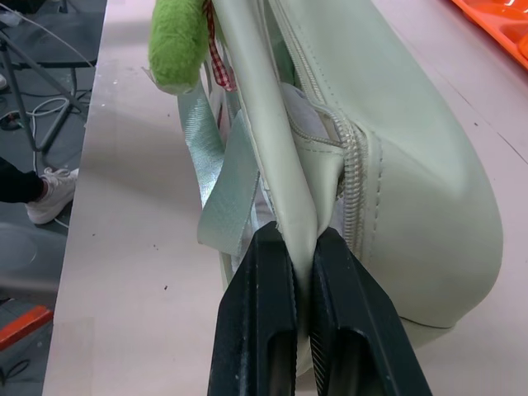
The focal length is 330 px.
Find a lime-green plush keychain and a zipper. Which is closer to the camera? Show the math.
Lime-green plush keychain: pixel (178, 30), depth ≈ 12.6 cm
Zipper: pixel (349, 132), depth ≈ 8.7 cm
Depths: 8.7 < 12.6
Closer: zipper
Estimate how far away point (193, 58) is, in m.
0.131
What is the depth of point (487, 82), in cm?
37.6
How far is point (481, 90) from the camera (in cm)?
36.7
